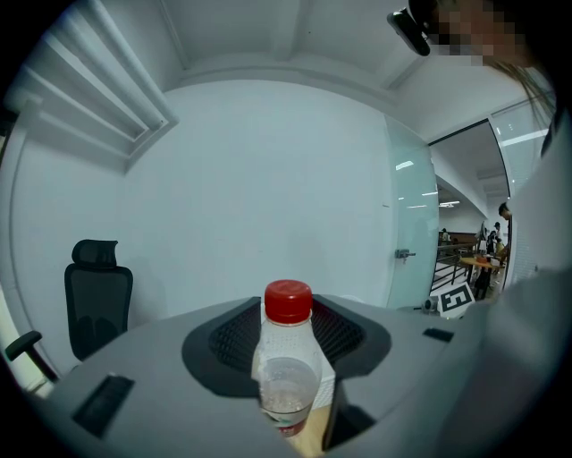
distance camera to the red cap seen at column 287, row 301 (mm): 85
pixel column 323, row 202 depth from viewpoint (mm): 966
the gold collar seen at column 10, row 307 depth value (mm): Can't see any gold collar.
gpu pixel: Gpu not visible.
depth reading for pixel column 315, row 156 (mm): 945
